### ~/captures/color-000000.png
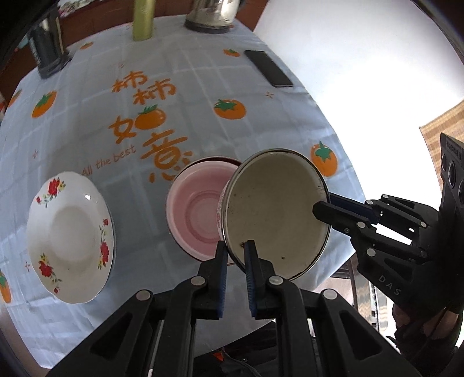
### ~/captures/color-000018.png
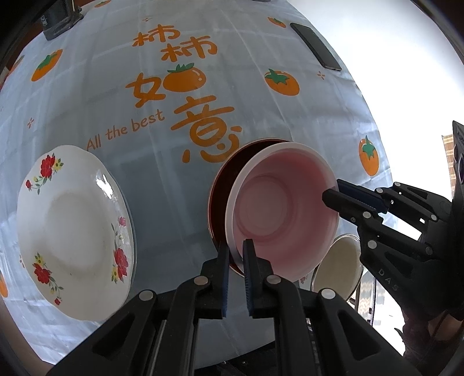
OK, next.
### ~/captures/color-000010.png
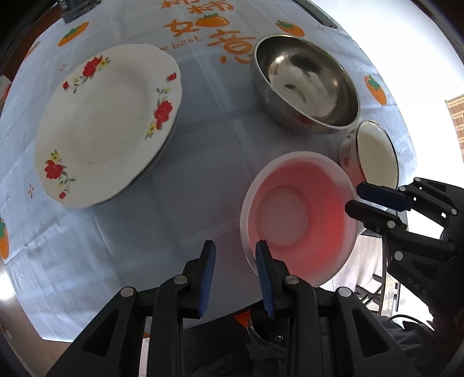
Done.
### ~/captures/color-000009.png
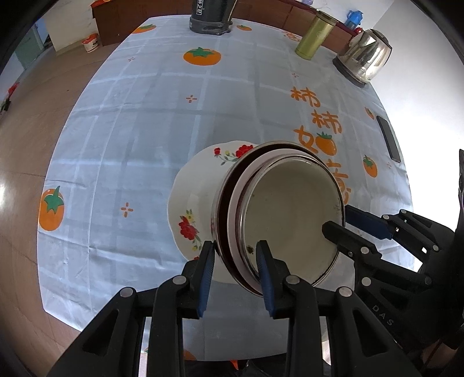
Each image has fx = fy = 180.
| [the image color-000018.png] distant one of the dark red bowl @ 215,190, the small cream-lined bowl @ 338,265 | The small cream-lined bowl |
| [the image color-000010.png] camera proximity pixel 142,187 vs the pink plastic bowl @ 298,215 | Pixel 142,187 |
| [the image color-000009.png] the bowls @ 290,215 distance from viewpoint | 163 millimeters |
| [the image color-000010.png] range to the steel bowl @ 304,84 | 173 millimeters |
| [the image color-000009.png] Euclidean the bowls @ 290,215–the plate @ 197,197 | 115 millimeters |
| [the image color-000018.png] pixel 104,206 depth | 134 millimeters |
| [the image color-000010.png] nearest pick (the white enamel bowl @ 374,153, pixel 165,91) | Pixel 165,91 |
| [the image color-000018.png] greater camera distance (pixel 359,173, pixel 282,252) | Pixel 359,173 |
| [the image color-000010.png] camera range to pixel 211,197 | 169 millimeters |
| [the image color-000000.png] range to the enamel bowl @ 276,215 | 163 millimeters |
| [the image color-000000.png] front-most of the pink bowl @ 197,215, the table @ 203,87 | The pink bowl |
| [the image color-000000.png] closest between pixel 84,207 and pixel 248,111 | Pixel 84,207 |
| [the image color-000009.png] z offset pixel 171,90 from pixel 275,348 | 67 millimeters |
